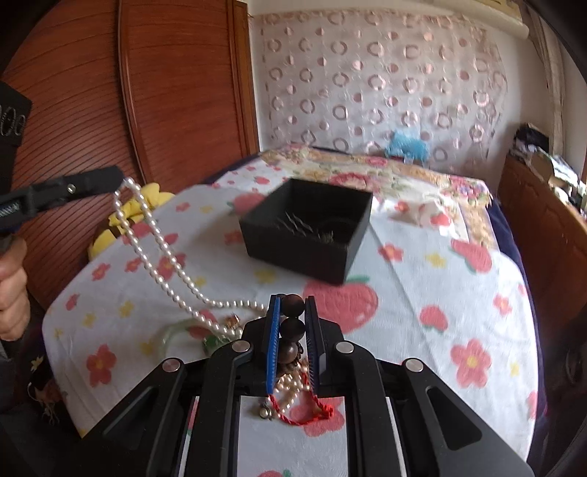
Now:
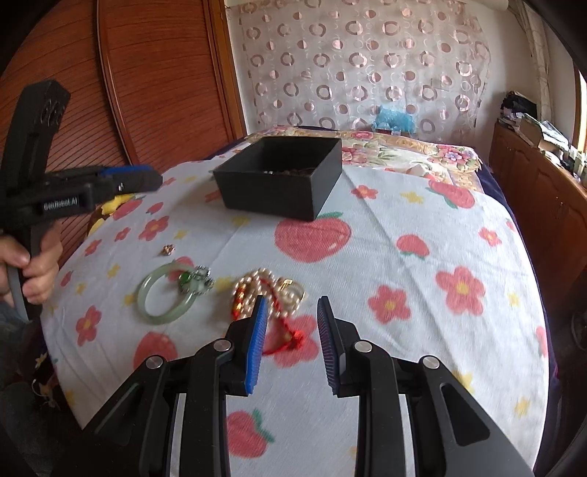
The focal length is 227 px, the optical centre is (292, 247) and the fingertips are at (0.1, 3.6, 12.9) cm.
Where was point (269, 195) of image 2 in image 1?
[298, 256]
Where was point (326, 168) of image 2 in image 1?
[358, 232]
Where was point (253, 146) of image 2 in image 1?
[281, 193]
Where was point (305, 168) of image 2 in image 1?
[336, 226]
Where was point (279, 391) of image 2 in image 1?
[307, 455]
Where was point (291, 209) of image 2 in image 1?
[321, 272]
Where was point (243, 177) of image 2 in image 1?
[274, 234]
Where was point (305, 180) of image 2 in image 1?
[341, 251]
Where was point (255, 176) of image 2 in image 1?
[288, 237]
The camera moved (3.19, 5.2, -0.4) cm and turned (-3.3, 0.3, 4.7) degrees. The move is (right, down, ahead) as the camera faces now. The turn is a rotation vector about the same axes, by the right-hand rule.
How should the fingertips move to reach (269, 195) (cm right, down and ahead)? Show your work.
Match in image 1: (298, 256)
Lens distortion: small
Corrected for the turn = (298, 256) rotated by (3.3, -0.3, -4.7) degrees = (297, 242)
Disparity in y = 242 - 195 = 47 px
Pixels from centre = 242 - 247 = -5 px
Depth = (focal length × move down - pixels from centre × move ahead) / disparity = (227 × 5.2 - (-5) × (-0.4)) / 47 = (1180.4 - 2) / 47 = 1178.4 / 47 = 25.1 cm
Right of the camera ≈ -2.6 cm
Down from the camera ≈ -5.9 cm
Offset = (right, down, depth) - fingertips = (-2.6, -5.9, 25.1) - (0.1, 3.6, 12.9) = (-2.7, -9.5, 12.2) cm
Between the fingers? no
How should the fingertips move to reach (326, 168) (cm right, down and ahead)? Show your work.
Match in image 1: (358, 232)
Lens distortion: too large to triangulate
Estimated depth ≈ 24.6 cm
Right of the camera ≈ 3.9 cm
Down from the camera ≈ -8.9 cm
Offset = (right, down, depth) - fingertips = (3.9, -8.9, 24.6) - (0.1, 3.6, 12.9) = (3.8, -12.5, 11.7) cm
Between the fingers? no
